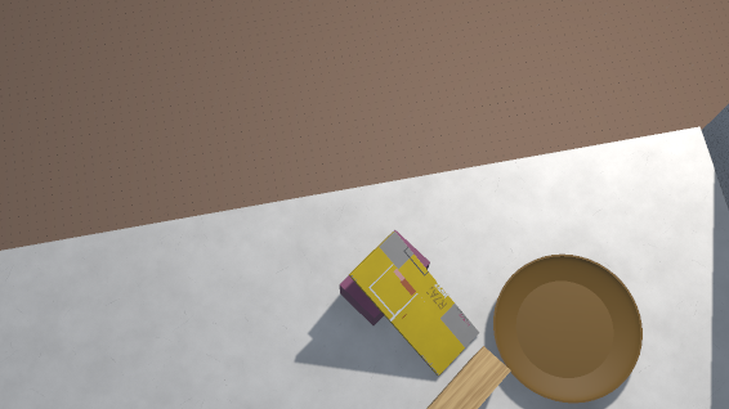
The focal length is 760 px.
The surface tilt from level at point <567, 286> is 3°.
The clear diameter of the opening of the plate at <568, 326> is 19.7 centimeters.
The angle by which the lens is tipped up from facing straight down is 19°.
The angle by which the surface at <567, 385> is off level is 22°.
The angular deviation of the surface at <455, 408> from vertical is 90°.
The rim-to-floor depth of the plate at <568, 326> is 1.6 centimeters.
